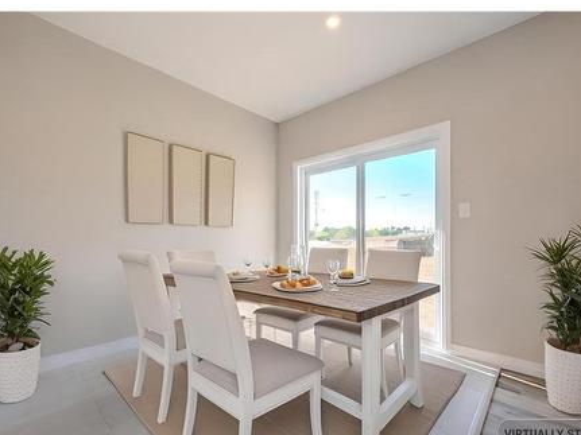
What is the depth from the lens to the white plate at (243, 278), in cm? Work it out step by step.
Opposite edges: (227, 276), (260, 277)
True size across the line of sight: about 22.5 cm
Size in pixels = sqrt((260 - 227)^2 + (277 - 276)^2) = 33 px
Focal length: about 270 px
Depth = focal length * true size / size in pixels = 270 * 22.5 / 33 = 184.1 cm
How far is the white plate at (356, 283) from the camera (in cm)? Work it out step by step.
Opposite edges: (337, 283), (370, 282)
True size across the line of sight: about 20.6 cm
Size in pixels = sqrt((370 - 337)^2 + (283 - 282)^2) = 33 px
Depth = focal length * true size / size in pixels = 270 * 20.6 / 33 = 168.5 cm
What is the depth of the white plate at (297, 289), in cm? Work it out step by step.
Opposite edges: (271, 286), (322, 288)
True size across the line of sight: about 27.9 cm
Size in pixels = sqrt((322 - 271)^2 + (288 - 286)^2) = 51 px
Depth = focal length * true size / size in pixels = 270 * 27.9 / 51 = 147.7 cm
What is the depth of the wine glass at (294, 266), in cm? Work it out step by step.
Opposite edges: (293, 254), (293, 279)
True size across the line of sight: about 17.4 cm
Size in pixels = 279 - 254 = 25 px
Depth = focal length * true size / size in pixels = 270 * 17.4 / 25 = 187.9 cm
